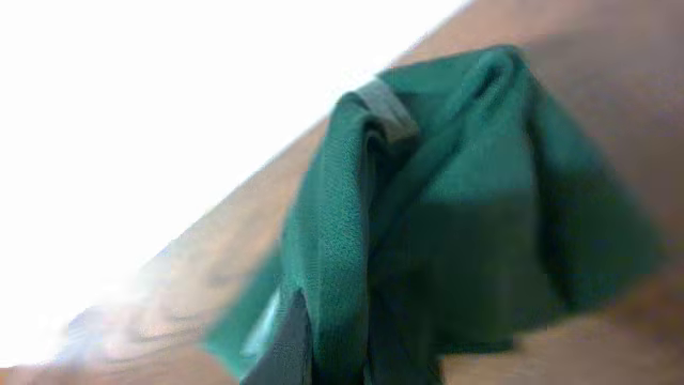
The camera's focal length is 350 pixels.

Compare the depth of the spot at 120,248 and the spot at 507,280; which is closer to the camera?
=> spot at 507,280
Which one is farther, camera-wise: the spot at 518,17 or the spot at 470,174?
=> spot at 518,17
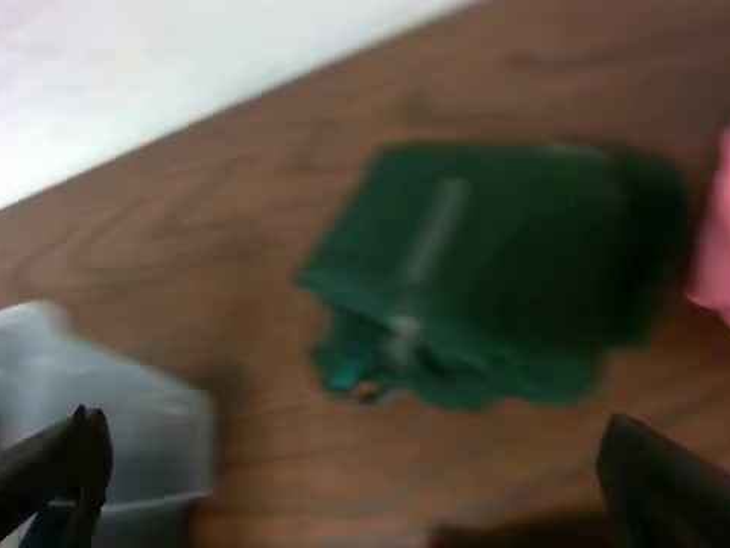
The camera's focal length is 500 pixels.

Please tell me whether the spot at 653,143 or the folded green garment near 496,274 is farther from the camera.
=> spot at 653,143
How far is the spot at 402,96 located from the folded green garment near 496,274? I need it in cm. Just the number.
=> 18.5
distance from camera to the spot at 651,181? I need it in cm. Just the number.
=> 23.4
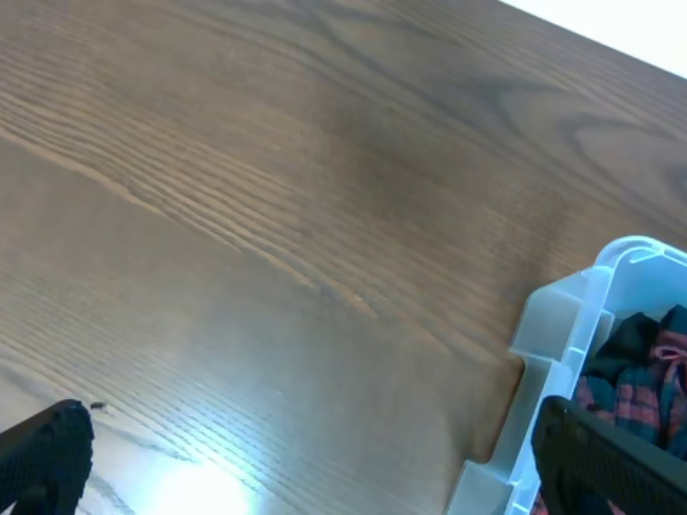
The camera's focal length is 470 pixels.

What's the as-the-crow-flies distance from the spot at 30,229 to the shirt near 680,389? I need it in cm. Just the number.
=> 55.9
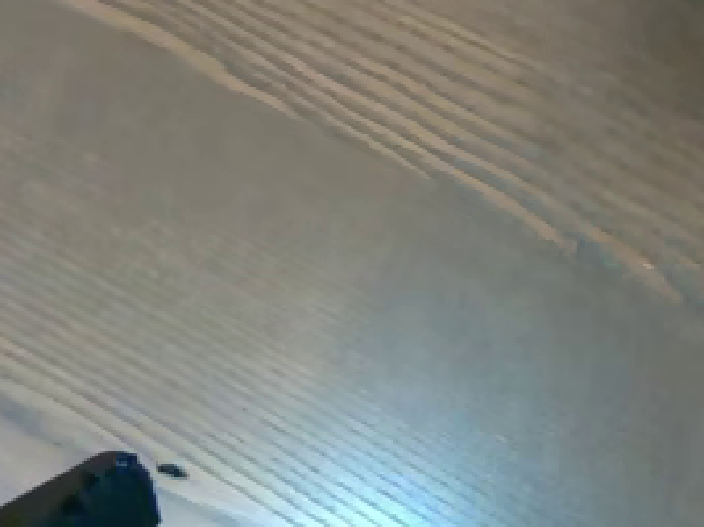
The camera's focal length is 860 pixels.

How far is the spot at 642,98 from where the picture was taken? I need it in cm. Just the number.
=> 41.8
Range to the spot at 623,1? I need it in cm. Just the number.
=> 42.5
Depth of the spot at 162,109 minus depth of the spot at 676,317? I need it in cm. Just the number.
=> 7.2
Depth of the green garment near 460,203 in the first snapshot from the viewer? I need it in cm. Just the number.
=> 16.3
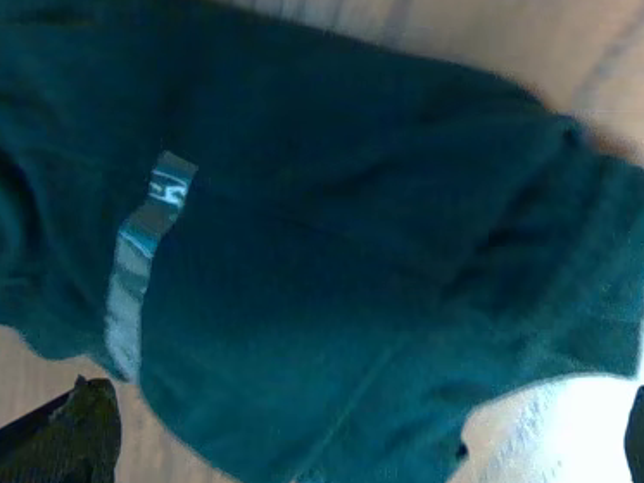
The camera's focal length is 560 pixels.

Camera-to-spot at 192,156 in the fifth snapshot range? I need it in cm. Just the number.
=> 15.4
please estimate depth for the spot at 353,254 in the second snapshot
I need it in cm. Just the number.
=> 26.4
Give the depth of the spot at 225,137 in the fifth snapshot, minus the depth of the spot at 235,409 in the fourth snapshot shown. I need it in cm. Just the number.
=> -30.0
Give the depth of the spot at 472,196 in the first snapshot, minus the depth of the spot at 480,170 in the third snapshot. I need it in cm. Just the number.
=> -30.2
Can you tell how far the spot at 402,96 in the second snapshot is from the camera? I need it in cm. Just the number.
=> 35.4
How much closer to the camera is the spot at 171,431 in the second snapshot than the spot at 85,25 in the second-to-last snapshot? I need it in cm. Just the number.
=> 20.7
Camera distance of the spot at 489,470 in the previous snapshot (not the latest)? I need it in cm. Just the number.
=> 42.2
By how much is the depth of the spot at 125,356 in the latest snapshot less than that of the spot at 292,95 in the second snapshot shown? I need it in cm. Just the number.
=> 24.2
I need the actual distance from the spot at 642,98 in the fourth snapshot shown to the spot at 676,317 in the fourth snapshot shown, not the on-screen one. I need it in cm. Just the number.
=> 11.4
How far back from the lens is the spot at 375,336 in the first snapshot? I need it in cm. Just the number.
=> 6.8
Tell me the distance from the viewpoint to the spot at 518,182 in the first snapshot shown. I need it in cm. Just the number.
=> 16.4
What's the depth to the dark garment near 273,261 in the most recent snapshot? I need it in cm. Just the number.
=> 14.4
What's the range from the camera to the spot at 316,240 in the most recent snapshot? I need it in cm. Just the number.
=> 14.3
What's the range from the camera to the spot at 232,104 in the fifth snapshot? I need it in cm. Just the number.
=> 15.5
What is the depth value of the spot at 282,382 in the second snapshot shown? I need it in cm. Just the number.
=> 31.2
